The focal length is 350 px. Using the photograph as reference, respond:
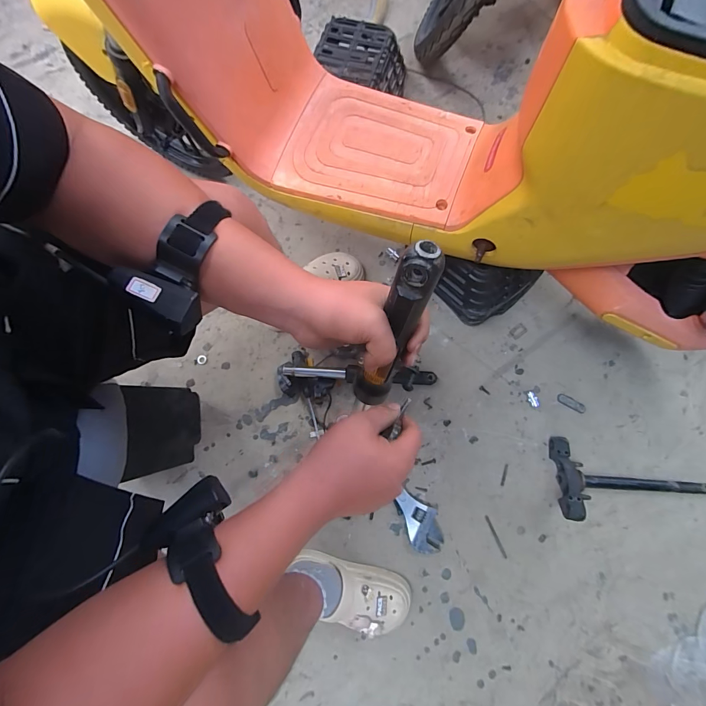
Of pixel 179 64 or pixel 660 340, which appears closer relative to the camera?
pixel 179 64

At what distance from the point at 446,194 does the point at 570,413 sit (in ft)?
1.97

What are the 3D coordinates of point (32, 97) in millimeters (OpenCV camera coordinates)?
(-225, -179, 246)

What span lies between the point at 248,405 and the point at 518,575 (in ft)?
2.35

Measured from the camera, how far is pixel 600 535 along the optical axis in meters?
0.79

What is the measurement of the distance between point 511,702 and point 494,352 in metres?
0.73

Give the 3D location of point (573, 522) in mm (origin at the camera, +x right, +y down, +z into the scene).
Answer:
(498, 383, 791)

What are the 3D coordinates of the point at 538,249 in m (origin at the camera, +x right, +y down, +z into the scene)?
(0.296, -0.165, 0.559)

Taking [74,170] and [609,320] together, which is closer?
[74,170]

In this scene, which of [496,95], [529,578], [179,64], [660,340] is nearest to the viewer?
[179,64]

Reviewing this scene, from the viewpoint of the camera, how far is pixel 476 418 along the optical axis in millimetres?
842

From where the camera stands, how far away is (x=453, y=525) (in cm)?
78.6

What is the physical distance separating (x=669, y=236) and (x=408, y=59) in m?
0.98

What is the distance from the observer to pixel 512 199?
51.5cm

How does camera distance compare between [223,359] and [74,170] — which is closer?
[74,170]

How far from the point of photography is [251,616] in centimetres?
27.1

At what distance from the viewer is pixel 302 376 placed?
2.659ft

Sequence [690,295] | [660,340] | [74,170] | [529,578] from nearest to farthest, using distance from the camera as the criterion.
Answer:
[74,170]
[690,295]
[660,340]
[529,578]

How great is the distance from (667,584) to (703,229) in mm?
799

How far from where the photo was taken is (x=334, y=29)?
922 millimetres

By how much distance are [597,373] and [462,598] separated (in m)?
0.61

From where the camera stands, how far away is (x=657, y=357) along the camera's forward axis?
88.4cm

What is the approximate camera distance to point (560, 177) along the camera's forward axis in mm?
442
